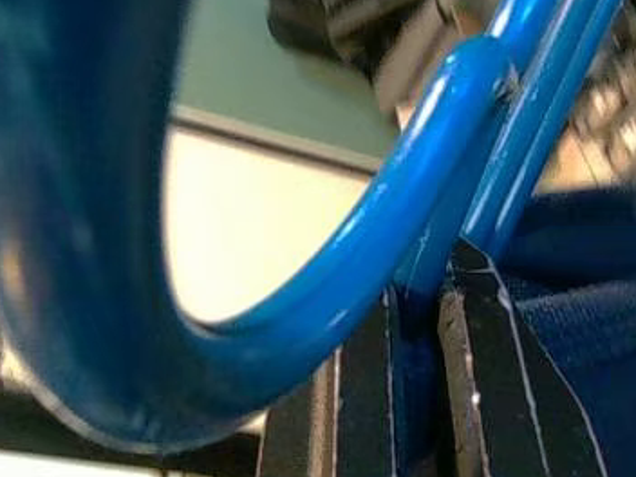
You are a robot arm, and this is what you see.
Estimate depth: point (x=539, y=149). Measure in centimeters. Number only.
11.9
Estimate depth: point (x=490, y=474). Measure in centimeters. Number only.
6.5
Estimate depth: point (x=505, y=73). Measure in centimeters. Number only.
8.3
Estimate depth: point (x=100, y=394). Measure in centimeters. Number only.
6.0
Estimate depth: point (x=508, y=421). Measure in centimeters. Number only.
6.9
